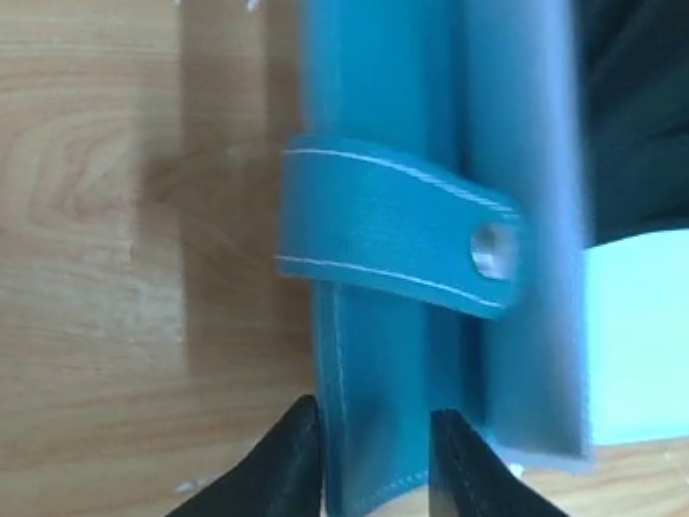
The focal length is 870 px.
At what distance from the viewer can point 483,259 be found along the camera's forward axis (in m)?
0.140

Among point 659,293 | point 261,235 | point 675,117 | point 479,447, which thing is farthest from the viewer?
point 659,293

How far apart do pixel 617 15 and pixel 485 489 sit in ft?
0.282

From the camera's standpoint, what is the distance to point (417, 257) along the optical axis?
0.130 m

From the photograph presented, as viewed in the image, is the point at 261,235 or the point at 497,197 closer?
the point at 497,197

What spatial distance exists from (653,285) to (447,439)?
90 millimetres

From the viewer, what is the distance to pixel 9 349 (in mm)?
149

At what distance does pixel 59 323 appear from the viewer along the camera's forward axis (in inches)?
6.03

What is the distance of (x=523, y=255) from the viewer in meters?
0.147

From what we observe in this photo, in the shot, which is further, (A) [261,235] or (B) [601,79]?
(A) [261,235]

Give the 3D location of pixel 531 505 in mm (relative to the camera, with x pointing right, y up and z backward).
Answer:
(22, -29, -98)

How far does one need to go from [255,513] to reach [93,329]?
2.80 inches

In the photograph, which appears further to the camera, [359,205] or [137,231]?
[137,231]

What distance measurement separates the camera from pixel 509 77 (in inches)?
6.09

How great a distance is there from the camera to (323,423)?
137 mm

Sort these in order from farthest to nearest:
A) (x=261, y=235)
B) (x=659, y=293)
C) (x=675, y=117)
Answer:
1. (x=659, y=293)
2. (x=261, y=235)
3. (x=675, y=117)

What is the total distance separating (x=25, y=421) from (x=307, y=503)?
0.058 m

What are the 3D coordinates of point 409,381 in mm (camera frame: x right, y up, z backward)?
(11, -21, -147)

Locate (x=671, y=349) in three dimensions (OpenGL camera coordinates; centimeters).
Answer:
(7.7, -2.1, -19.8)

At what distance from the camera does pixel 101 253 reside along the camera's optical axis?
0.157m

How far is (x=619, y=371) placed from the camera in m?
0.192

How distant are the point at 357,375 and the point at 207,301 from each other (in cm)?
4.1

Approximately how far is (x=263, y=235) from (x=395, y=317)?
0.039 meters
